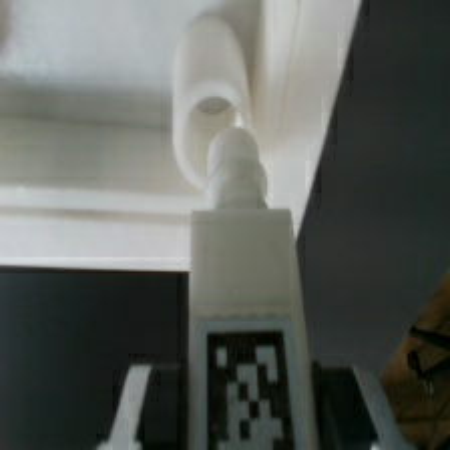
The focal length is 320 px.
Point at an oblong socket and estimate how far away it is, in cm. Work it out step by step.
Location: (207, 85)
Endpoints: (174, 101), (251, 103)
Span in pixels = sqrt((251 - 174)**2 + (103 - 101)**2) = 77 px
True span ~ 2.9 cm
Distance from the camera = focal length * true span / span in pixels = 320 * 2.9 / 77 = 12.1 cm
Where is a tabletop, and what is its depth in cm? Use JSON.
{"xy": [77, 330], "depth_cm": 22.4}
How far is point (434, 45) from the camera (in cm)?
15.0
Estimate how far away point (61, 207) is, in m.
0.131
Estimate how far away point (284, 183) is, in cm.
14.2
